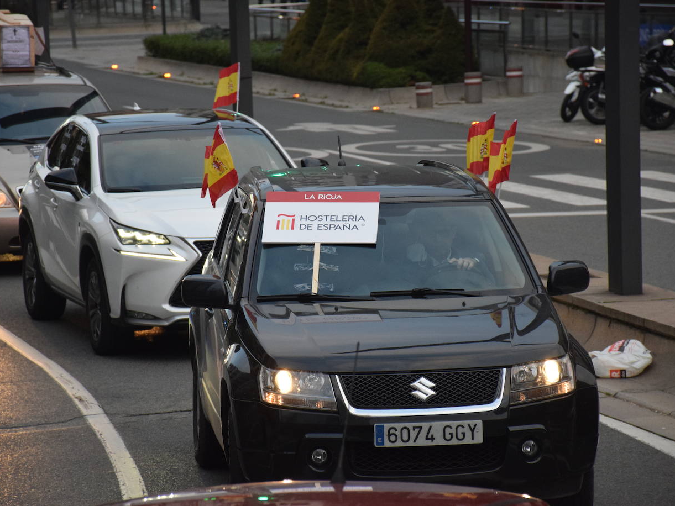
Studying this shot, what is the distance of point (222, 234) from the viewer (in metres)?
13.8

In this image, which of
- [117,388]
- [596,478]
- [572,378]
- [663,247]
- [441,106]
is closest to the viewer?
[572,378]

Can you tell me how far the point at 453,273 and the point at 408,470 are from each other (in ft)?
6.65

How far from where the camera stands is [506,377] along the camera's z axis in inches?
389

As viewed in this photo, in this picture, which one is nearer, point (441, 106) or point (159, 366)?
point (159, 366)

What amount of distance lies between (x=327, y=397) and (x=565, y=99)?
4283 cm

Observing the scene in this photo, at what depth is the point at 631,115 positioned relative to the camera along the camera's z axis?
18032 mm

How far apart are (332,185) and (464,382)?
269 cm

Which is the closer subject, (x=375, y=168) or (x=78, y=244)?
(x=375, y=168)

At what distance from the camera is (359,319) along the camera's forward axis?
1061 centimetres

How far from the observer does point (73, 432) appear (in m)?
14.5

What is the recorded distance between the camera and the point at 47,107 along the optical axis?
90.5 feet

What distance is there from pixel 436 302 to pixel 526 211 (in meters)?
21.9

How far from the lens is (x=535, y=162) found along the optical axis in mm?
42720

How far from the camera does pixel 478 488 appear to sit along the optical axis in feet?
23.9

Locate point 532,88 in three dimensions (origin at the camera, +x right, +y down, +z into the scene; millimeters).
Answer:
(5566, -4691, 68877)

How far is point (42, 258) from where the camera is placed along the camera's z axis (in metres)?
21.1

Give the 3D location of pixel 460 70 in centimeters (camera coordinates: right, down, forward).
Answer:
(345, -512, 6763)

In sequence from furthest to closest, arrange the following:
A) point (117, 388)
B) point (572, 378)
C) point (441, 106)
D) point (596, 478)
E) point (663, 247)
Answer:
point (441, 106) → point (663, 247) → point (117, 388) → point (596, 478) → point (572, 378)

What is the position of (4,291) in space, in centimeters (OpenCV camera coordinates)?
(-338, 39, 2451)

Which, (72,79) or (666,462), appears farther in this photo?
(72,79)

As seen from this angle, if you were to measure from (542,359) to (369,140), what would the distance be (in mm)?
40473

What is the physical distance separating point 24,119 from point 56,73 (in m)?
1.77
